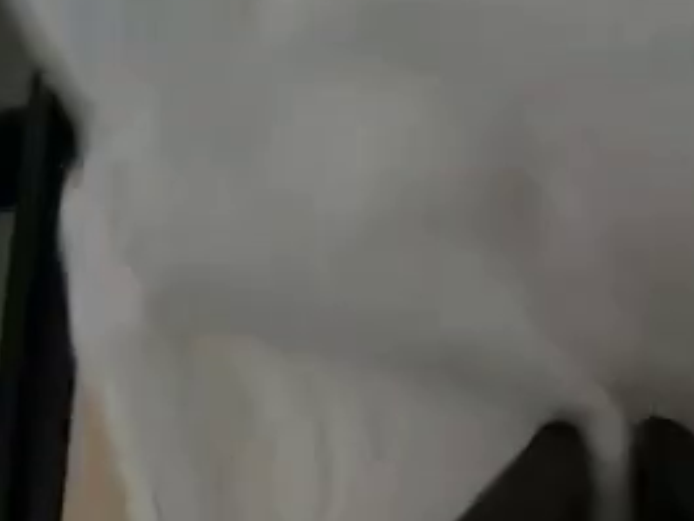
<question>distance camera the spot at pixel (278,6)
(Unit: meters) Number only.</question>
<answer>0.154</answer>
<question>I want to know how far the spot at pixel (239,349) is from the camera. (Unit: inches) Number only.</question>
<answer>5.7</answer>
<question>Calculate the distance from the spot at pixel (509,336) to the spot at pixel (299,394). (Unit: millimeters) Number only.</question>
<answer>38</answer>
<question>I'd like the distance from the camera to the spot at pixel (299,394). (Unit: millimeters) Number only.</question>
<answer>138</answer>
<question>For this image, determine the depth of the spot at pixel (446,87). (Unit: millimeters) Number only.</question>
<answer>130</answer>
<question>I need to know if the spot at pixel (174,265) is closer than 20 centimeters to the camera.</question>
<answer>Yes.</answer>
